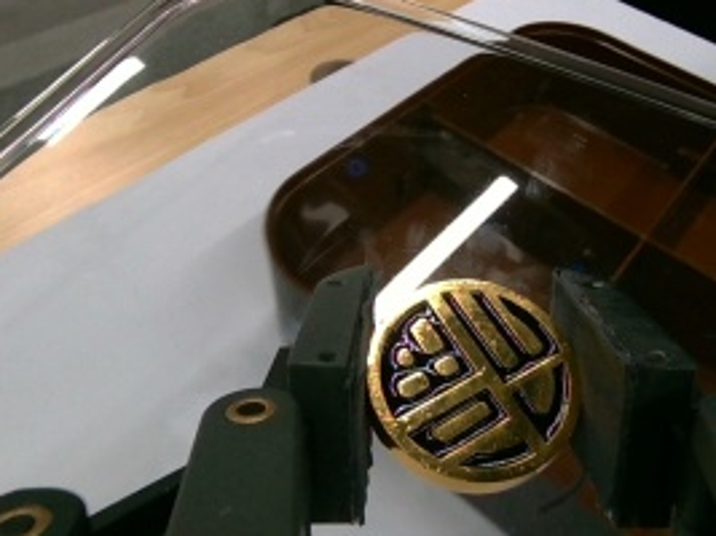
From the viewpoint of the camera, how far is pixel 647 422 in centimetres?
7.3

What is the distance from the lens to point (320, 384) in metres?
0.076

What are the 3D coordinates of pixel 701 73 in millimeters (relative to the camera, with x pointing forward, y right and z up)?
(430, 266, 151)

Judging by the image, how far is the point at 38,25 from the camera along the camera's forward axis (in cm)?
173.2

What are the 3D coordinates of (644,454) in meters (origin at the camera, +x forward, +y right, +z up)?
(0.074, 0.038, -0.025)

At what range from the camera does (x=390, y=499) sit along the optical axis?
0.741 feet

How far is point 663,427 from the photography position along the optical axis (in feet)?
0.239

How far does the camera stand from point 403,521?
0.221 meters

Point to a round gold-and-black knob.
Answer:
[470, 381]

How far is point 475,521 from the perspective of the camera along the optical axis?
22.1cm

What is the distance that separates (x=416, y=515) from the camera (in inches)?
8.74
